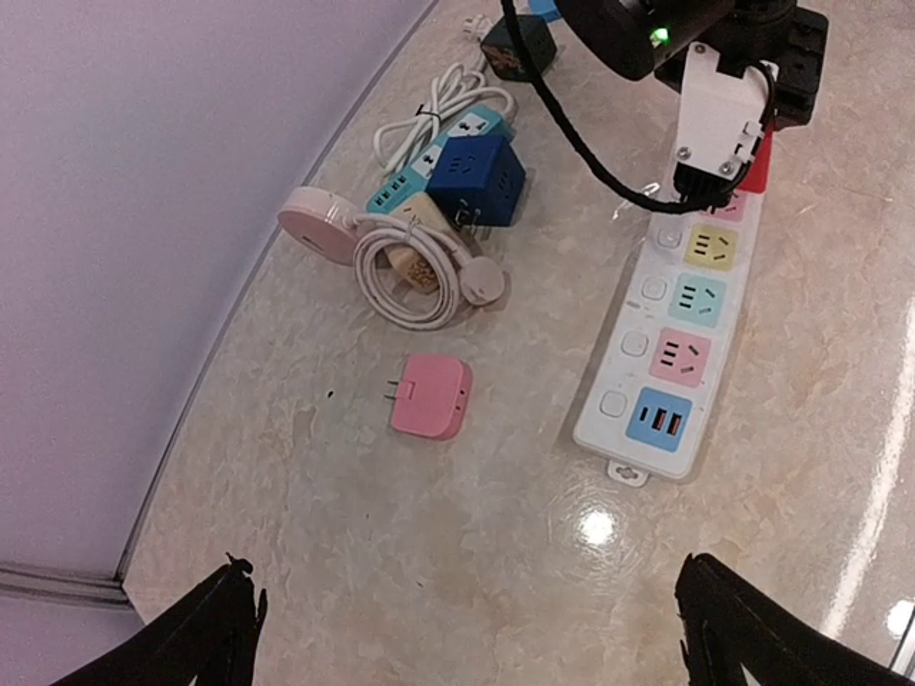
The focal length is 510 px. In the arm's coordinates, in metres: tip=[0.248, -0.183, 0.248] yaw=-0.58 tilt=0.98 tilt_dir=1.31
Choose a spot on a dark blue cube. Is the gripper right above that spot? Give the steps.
Dark blue cube: pixel (475, 186)
Spot straight below the gripper: (627, 569)
Error right in the picture ≈ -0.068 m
Error up in the picture ≈ 0.289 m
Picture right, in the arm's axes = (cos(yaw), sin(yaw)) = (cos(-0.58), sin(-0.58)) = (0.836, -0.548)
Picture up, in the arm's axes = (-sin(yaw), cos(yaw)) = (0.548, 0.836)
Move = error right × picture right + error up × picture up = -0.068 × (0.836, -0.548) + 0.289 × (0.548, 0.836) = (0.102, 0.279) m
Target = tip + move = (0.248, -0.183) + (0.102, 0.279) = (0.350, 0.096) m
Distance to move = √(0.102² + 0.279²) = 0.297 m
Lined up (within 0.02 m)? 0.297 ≥ 0.02, so no
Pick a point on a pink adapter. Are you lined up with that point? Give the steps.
Pink adapter: pixel (431, 399)
Spot straight below the gripper: (627, 569)
Error right in the picture ≈ -0.131 m
Error up in the picture ≈ 0.135 m
Picture right, in the arm's axes = (cos(yaw), sin(yaw)) = (cos(-0.58), sin(-0.58)) = (0.836, -0.548)
Picture up, in the arm's axes = (-sin(yaw), cos(yaw)) = (0.548, 0.836)
Move = error right × picture right + error up × picture up = -0.131 × (0.836, -0.548) + 0.135 × (0.548, 0.836) = (-0.036, 0.185) m
Target = tip + move = (0.248, -0.183) + (-0.036, 0.185) = (0.212, 0.002) m
Distance to move = √((-0.036)² + 0.185²) = 0.188 m
Lined up (within 0.02 m)? 0.188 ≥ 0.02, so no
